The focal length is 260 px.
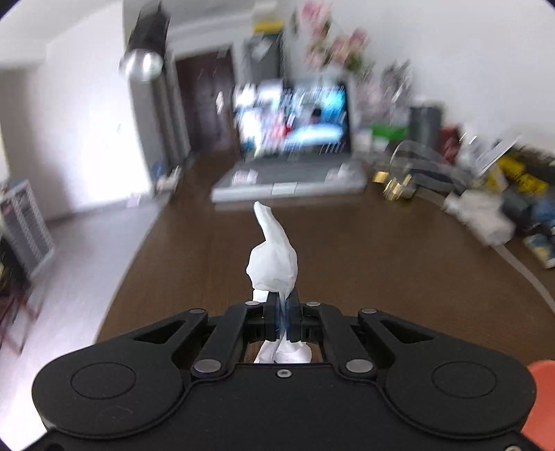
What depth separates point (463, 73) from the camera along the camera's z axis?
18.58 inches

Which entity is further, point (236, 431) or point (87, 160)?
point (87, 160)

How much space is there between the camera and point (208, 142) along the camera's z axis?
4.46 meters

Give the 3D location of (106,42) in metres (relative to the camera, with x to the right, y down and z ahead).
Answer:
(-2.131, -2.217, 1.917)

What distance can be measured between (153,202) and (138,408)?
124.78 inches

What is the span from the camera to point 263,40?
2.66m

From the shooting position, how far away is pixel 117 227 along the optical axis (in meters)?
2.31

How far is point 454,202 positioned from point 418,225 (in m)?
0.09

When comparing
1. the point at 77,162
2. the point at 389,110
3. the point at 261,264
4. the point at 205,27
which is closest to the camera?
the point at 261,264

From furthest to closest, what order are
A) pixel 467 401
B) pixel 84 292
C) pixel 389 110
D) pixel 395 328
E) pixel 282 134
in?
pixel 84 292 > pixel 389 110 > pixel 282 134 > pixel 395 328 > pixel 467 401

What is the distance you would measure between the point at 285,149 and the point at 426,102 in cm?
38.7

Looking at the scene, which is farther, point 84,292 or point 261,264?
point 84,292

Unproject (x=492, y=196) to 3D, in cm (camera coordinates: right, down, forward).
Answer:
(35.7, -5.4, 33.3)

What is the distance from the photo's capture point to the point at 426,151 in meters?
0.49

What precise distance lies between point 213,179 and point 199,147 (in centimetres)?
421.2

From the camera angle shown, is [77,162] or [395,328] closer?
[395,328]

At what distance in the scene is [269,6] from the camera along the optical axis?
280.3 cm

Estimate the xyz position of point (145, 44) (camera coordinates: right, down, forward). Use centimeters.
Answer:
(-51.7, -68.1, 67.8)

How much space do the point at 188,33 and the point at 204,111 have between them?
5.236 ft

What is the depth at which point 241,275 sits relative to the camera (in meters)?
0.30

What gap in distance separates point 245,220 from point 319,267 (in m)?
0.18

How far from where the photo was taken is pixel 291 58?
2727 millimetres

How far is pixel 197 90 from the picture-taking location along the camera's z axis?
13.298ft
